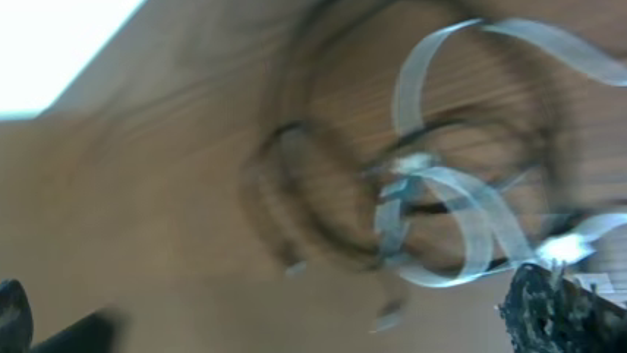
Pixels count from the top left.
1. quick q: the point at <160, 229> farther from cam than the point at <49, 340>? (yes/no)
Yes
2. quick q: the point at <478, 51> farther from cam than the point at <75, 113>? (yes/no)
No
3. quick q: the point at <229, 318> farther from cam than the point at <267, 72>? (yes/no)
Yes
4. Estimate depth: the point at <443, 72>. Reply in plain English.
Along the camera's viewing axis, the point at <443, 72> is 333mm out.
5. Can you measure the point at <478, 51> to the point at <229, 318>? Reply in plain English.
Between the point at <478, 51> and the point at <229, 318>, the distance is 391mm.
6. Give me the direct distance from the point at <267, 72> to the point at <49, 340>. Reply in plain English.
The distance of the point at <267, 72> from the point at <49, 340> is about 296mm.
